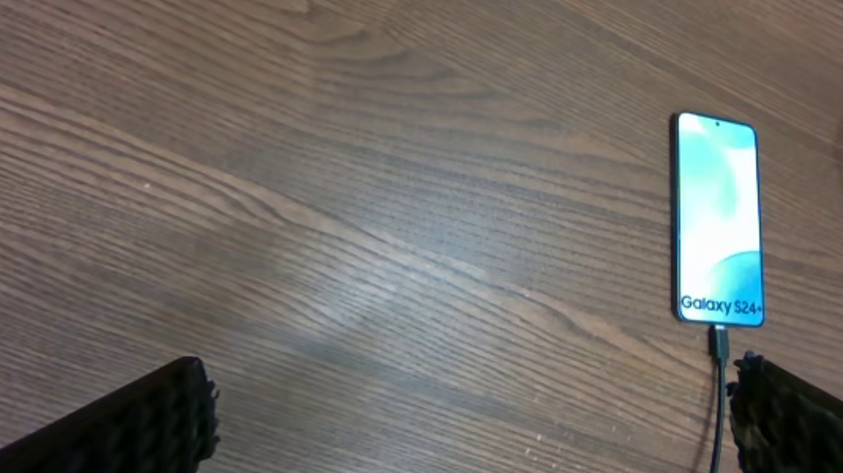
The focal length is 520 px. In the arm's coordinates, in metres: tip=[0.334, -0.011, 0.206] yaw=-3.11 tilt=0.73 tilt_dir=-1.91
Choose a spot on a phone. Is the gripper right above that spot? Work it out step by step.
Phone: pixel (719, 298)
Where the gripper would land: (341, 340)
Error right in the image ≈ 0.262 m
Error up in the image ≈ 0.029 m
Image right, in the arm's axes = (cos(yaw), sin(yaw)) = (cos(-3.11), sin(-3.11)) = (-1.000, -0.032)
Image up, in the arm's axes = (-sin(yaw), cos(yaw)) = (0.032, -1.000)
Move = error right × image right + error up × image up = 0.262 × (-1.000, -0.032) + 0.029 × (0.032, -1.000) = (-0.261, -0.037) m
Target = tip + move = (0.334, -0.011) + (-0.261, -0.037) = (0.073, -0.048) m
Distance to move = √((-0.261)² + (-0.037)²) = 0.264 m
Lined up (within 0.02 m)? 0.264 ≥ 0.02, so no
